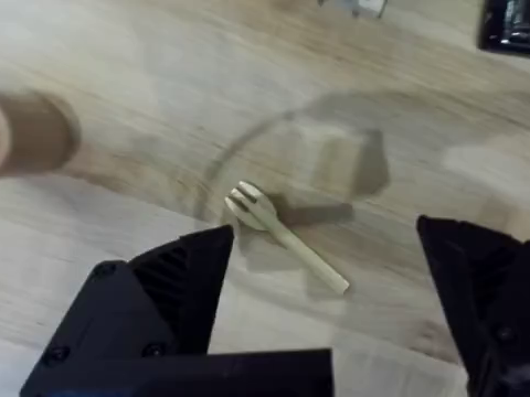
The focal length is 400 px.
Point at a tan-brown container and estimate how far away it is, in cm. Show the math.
Pixel: (19, 130)
Endpoints: (19, 92), (19, 174)
Size in pixels = 174 - 92 = 82 px
Real size ≈ 5.3 cm
Distance = focal length * real size / size in pixels = 400 * 5.3 / 82 = 25.9 cm
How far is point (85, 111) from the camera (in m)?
0.286
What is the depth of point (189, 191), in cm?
29.4
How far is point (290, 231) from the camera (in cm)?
29.9
